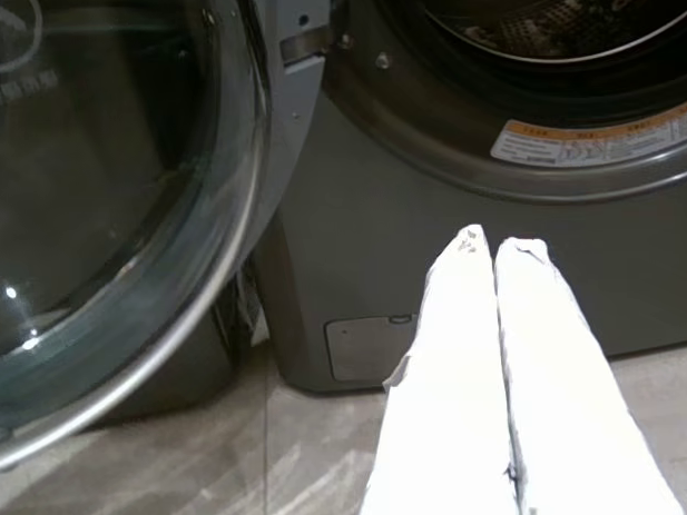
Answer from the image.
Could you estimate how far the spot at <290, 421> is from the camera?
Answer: It's roughly 85.7 cm from the lens.
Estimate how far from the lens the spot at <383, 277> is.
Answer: 72.6 cm from the camera.
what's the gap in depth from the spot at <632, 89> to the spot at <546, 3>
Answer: 38.1 cm, approximately.
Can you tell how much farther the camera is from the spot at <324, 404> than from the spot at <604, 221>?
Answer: Approximately 16.7 cm.
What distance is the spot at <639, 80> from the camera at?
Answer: About 65.3 cm.
